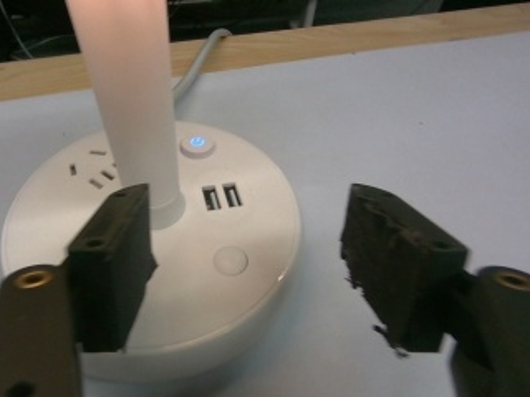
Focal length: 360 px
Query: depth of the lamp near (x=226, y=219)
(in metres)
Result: 0.136 metres or so.
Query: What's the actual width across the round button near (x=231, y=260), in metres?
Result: That'd be about 0.011 metres.
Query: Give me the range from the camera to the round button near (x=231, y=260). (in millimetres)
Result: 125 millimetres from the camera.
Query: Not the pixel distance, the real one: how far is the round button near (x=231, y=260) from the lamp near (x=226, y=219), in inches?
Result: Looks like 0.7 inches.
